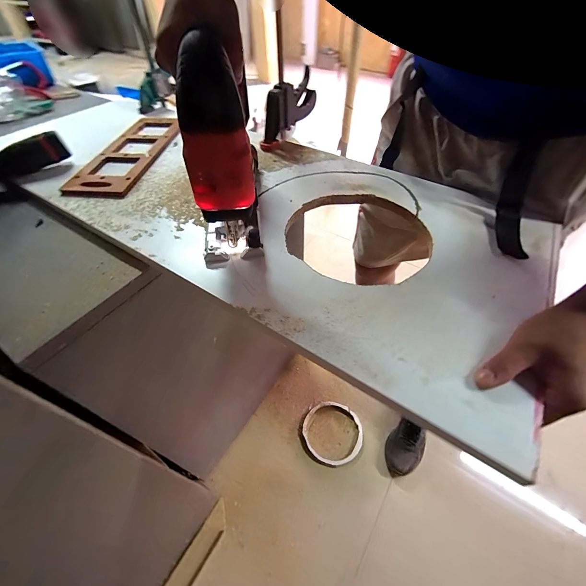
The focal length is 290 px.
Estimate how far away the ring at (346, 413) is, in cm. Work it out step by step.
Opposite edges: (331, 401), (331, 467)
Actual size ~ 22.5 cm
Size in the image = 467 - 401 = 66 px
Distance from the camera = focal length * actual size / size in the image = 290 * 22.5 / 66 = 98.9 cm
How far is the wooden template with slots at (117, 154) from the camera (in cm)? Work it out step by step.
Opposite edges: (81, 196), (173, 118)
Actual size ~ 23.7 cm
Size in the image = sqrt((173 - 81)**2 + (196 - 118)**2) = 121 px
Distance from the camera = focal length * actual size / size in the image = 290 * 23.7 / 121 = 56.8 cm
